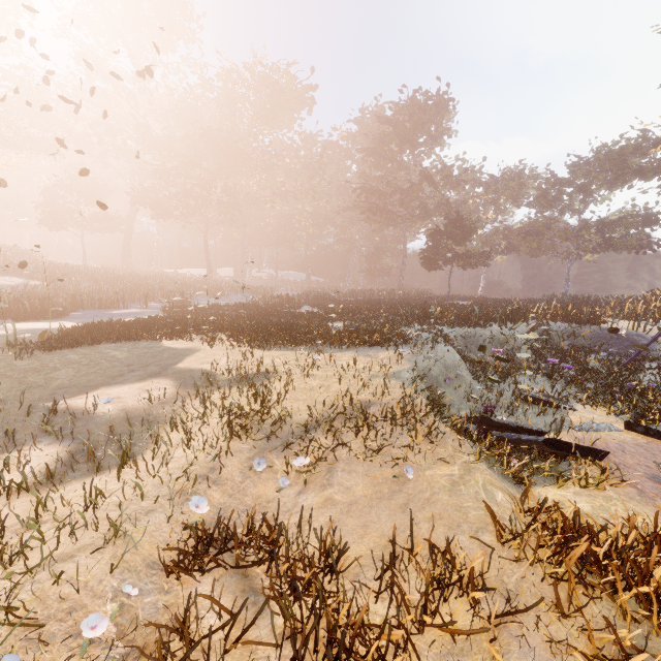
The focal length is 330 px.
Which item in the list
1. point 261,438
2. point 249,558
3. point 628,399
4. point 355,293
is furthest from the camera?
point 355,293

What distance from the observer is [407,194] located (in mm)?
43656

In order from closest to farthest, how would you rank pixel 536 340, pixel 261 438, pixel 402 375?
pixel 261 438 < pixel 402 375 < pixel 536 340

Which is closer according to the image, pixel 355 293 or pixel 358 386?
pixel 358 386

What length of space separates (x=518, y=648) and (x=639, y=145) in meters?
46.3

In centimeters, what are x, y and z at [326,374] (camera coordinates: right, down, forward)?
(-8, 103, 777)

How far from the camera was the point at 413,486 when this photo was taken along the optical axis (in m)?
4.77

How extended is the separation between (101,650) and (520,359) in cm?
1450

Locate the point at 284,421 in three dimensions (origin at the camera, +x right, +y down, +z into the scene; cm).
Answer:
(-81, 161, 584)

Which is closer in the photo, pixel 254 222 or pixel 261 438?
pixel 261 438

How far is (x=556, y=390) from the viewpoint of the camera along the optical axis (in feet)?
30.0

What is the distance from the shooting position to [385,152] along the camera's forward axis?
48719 mm

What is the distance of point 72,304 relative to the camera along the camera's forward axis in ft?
68.2

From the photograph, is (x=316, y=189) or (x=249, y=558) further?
(x=316, y=189)

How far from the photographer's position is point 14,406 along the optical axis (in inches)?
262

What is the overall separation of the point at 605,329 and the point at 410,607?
18.1 m

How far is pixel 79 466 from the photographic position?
493 cm

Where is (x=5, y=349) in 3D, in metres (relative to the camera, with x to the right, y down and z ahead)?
(-9.76, 0.57, 9.93)

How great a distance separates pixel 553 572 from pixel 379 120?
167 ft

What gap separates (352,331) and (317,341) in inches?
68.2

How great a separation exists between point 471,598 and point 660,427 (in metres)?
7.65

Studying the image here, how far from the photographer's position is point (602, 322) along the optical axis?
55.7 feet

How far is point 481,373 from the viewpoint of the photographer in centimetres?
1106
